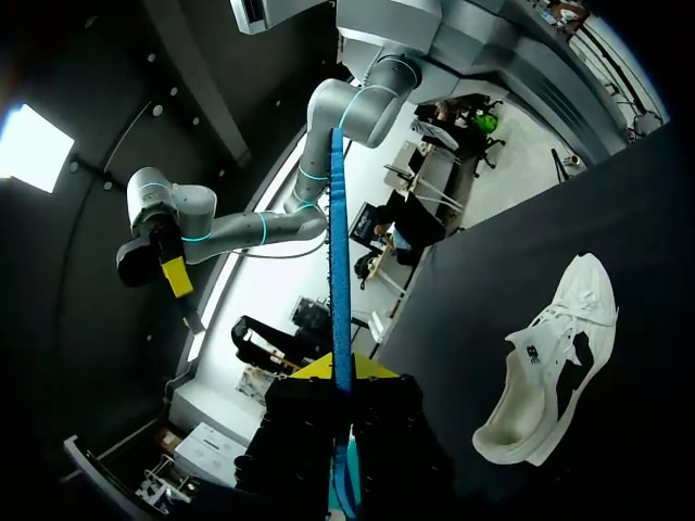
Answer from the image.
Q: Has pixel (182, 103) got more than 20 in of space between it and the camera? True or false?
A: true
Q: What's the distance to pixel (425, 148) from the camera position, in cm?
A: 313.5
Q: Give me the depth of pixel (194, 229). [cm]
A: 40.5
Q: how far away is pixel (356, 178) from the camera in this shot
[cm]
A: 347.4
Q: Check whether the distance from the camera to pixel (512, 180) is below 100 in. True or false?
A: true
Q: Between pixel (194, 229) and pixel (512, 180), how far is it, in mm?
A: 2434
